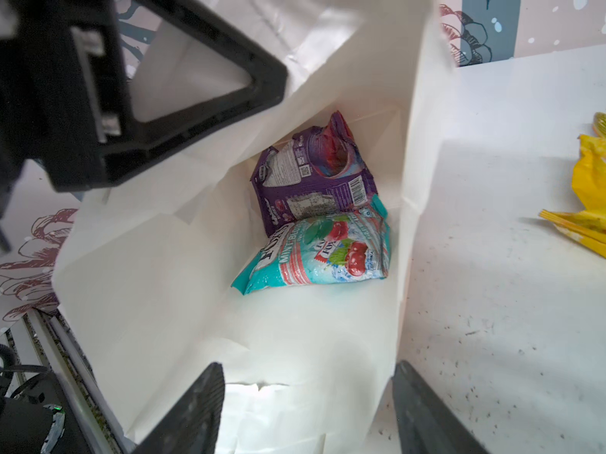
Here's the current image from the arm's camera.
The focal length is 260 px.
From the tips of the fingers, how far forward along the approach axis is the purple packet near column 312, row 175?
Answer: 0.214 m.
how far should the hand go to the side and up or down to be in front of the purple packet near column 312, row 175
Answer: Right by 0.007 m, up by 0.006 m.
teleop check: sideways distance from claw to the teal packet near column 321, row 251?
Answer: Right by 0.014 m.
